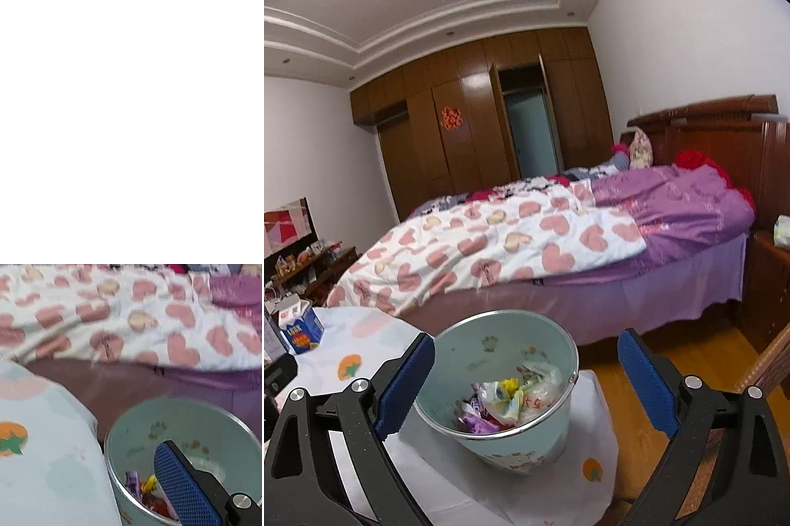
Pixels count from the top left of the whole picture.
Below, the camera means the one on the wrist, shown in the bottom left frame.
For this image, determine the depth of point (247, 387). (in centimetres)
About 87.4 cm

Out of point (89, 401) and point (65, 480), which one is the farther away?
Point (89, 401)

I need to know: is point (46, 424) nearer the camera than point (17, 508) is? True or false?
False

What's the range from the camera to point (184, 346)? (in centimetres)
About 85.2 cm

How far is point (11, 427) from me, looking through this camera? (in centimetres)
About 30.1 cm

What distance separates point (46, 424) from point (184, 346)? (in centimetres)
About 62.6 cm

